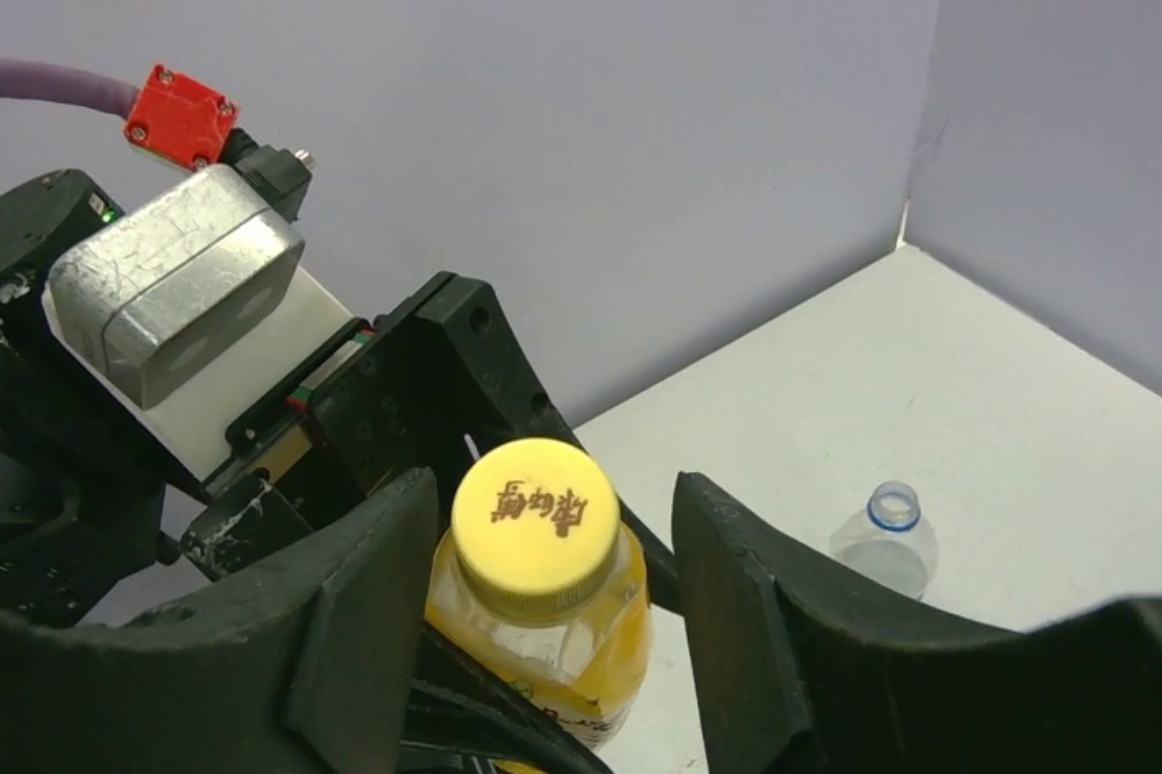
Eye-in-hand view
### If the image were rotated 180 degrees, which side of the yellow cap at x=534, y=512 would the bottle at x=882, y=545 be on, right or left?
left

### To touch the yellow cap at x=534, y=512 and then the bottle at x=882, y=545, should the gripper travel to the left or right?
right

